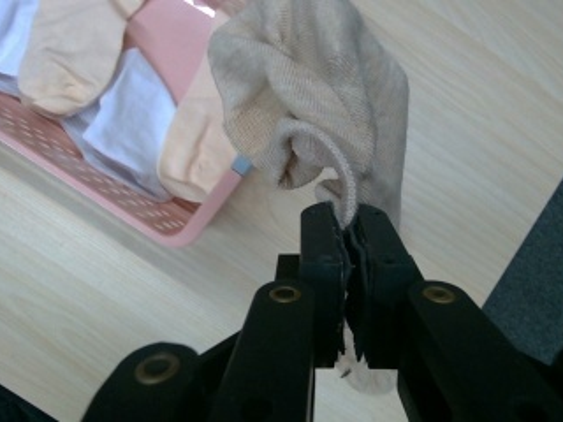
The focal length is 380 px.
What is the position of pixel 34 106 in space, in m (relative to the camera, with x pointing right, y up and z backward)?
(-0.194, 0.082, -0.313)

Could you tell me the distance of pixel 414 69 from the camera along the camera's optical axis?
335mm

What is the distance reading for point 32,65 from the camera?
31.6 centimetres

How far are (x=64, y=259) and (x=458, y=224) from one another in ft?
1.126

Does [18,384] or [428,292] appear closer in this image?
[428,292]

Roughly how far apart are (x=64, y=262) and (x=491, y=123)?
0.394 metres

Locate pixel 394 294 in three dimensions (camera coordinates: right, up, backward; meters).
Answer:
(0.023, -0.017, -0.077)

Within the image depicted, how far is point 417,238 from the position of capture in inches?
13.06

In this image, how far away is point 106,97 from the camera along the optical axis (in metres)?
0.307

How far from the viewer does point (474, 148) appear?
0.333 metres

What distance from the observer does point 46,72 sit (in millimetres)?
313

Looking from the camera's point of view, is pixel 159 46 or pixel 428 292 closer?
pixel 428 292

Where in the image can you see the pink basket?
(50, 146)

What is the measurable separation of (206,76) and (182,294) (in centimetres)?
18.4

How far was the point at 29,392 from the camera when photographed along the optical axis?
0.335m

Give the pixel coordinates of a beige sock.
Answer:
(322, 113)

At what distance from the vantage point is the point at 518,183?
0.331 meters

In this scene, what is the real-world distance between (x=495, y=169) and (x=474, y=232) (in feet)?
0.199
